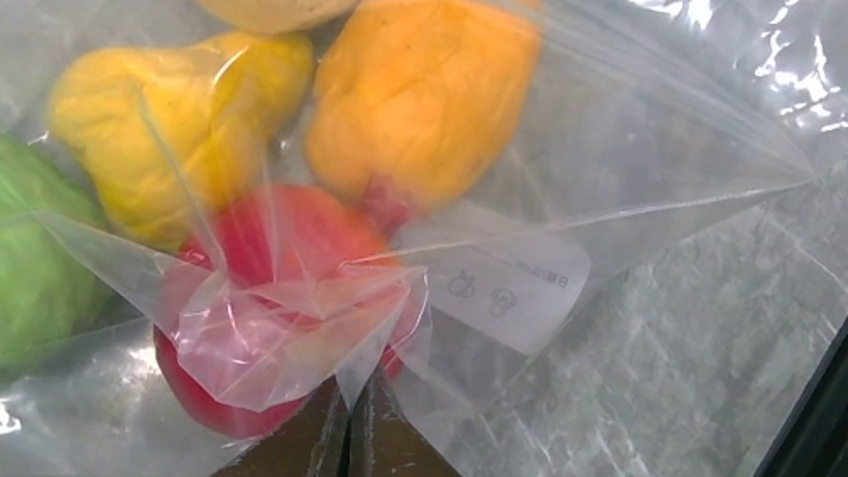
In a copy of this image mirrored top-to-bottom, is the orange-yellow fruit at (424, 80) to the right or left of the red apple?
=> Right.
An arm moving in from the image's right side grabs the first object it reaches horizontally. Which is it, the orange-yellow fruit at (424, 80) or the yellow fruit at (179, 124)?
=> The orange-yellow fruit.
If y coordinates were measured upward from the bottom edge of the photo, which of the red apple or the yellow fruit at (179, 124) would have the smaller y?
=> The red apple.
